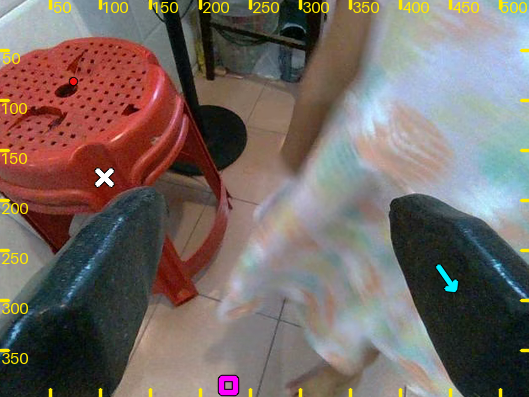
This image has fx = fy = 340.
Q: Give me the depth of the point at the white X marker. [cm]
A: Seen from the camera, the point at the white X marker lies at a depth of 46.1 centimetres.
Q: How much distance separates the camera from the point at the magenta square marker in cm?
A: The depth at the point at the magenta square marker is 70.6 centimetres.
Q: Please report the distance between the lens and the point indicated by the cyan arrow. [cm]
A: The point indicated by the cyan arrow has a depth from the camera of 7.2 centimetres.
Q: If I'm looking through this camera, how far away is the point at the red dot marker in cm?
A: The depth of the point at the red dot marker is 51.0 centimetres.
